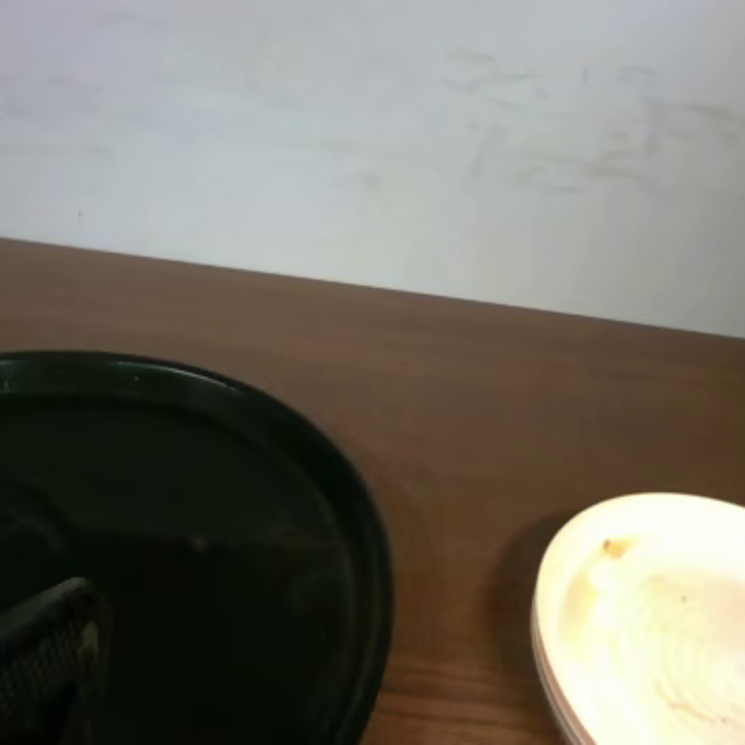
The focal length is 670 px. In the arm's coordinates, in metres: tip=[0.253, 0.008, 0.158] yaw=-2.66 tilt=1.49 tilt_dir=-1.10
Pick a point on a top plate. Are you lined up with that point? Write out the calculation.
Top plate: pixel (702, 619)
Where the gripper would land, going straight down: below the picture
Error right in the picture ~ 0.150 m
Error up in the picture ~ 0.156 m
Picture right, in the arm's axes = (cos(yaw), sin(yaw)) = (cos(-2.66), sin(-2.66)) = (-0.886, -0.463)
Picture up, in the arm's axes = (-sin(yaw), cos(yaw)) = (0.463, -0.886)
Move = error right * picture right + error up * picture up = 0.150 * (-0.886, -0.463) + 0.156 * (0.463, -0.886) = (-0.061, -0.208) m
Target = tip + move = (0.253, 0.008) + (-0.061, -0.208) = (0.192, -0.200) m
Distance to move = sqrt((-0.061)**2 + (-0.208)**2) = 0.217 m
Lined up (within 0.02 m)? 0.217 >= 0.02, so no
